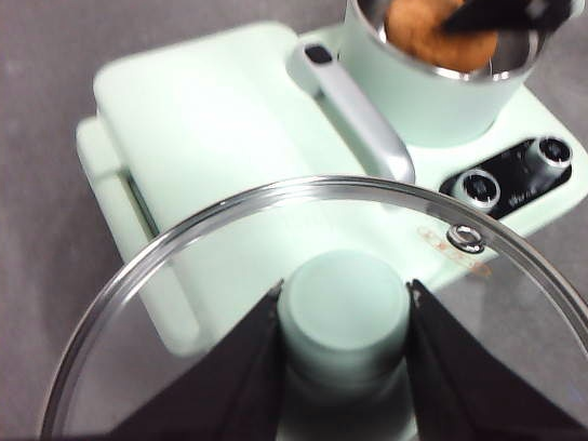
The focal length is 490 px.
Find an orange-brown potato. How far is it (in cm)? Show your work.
Location: (417, 11)
Edge pixels: (392, 3), (492, 53)
Span in pixels = √((492 - 392)² + (53 - 3)²) = 112 px
True span ≈ 8.9 cm
Depth = focal length × true span / span in pixels = 490 × 8.9 / 112 = 38.9 cm
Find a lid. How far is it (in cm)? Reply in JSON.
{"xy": [230, 252], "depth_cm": 18.1}
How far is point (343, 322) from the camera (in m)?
0.104
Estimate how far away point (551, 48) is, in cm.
59.7
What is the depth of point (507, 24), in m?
0.367
